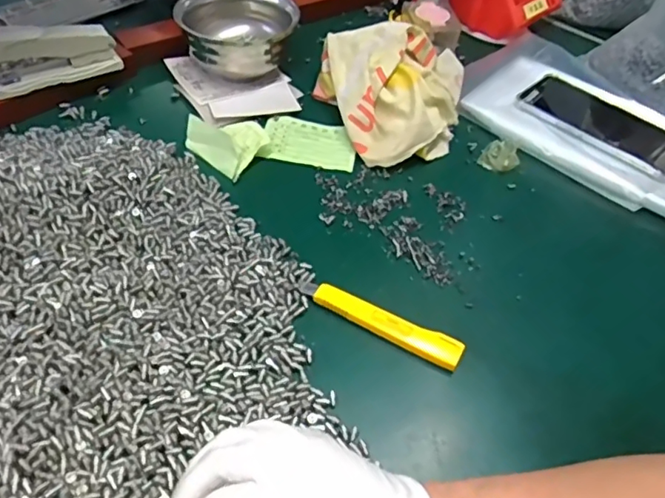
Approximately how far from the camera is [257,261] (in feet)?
1.439

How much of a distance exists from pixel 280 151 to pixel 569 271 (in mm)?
279

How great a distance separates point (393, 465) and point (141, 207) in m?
0.277

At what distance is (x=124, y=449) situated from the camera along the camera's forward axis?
1.105 feet

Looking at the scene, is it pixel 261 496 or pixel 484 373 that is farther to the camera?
pixel 484 373

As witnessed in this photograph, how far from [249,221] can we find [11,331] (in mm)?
189

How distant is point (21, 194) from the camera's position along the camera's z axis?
421 millimetres

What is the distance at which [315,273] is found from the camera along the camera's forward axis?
439 millimetres

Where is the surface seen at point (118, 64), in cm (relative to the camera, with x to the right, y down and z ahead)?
(-21.4, -18.4, 55.5)

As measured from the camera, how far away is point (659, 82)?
0.584 metres

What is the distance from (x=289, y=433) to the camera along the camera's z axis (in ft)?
0.877

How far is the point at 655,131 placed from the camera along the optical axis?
0.609 m

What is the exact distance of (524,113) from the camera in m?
0.578

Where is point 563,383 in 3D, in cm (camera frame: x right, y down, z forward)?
(16.2, 9.4, 39.6)

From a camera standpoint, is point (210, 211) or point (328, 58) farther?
point (328, 58)

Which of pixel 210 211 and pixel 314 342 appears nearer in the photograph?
pixel 314 342

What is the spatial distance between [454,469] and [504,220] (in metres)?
0.232

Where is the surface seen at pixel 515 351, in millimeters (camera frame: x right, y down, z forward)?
(132, 74, 407)

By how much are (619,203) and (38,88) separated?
551 millimetres

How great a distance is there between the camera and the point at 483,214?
501 millimetres

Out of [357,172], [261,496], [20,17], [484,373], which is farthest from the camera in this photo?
[20,17]

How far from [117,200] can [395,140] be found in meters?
0.252

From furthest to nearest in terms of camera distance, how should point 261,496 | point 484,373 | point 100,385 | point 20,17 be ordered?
1. point 20,17
2. point 484,373
3. point 100,385
4. point 261,496
